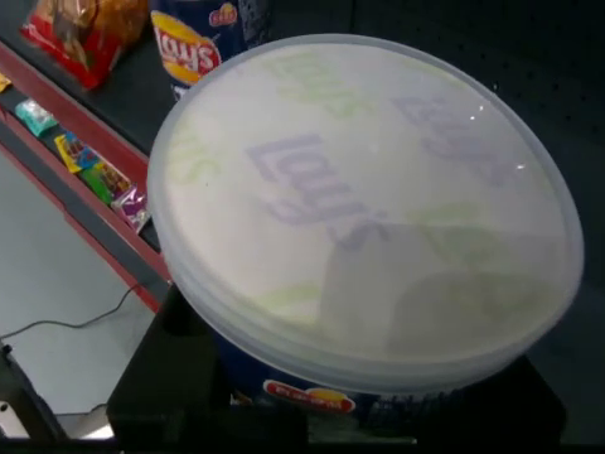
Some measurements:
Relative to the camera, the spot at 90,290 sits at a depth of 1.333 meters.
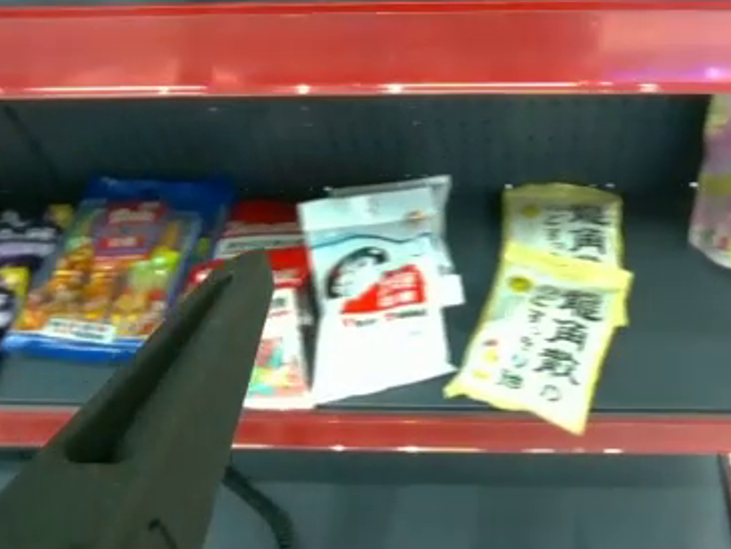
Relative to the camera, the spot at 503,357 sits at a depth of 0.618 meters.
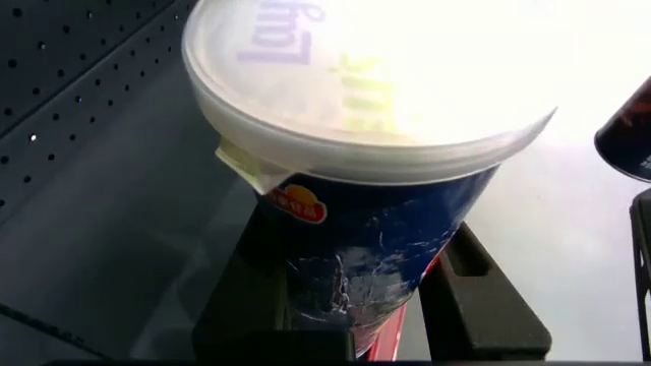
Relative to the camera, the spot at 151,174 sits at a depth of 0.299 meters.
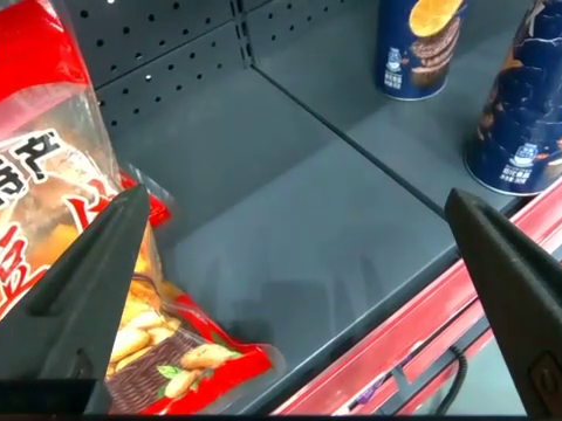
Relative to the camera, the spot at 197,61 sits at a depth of 0.386 meters.
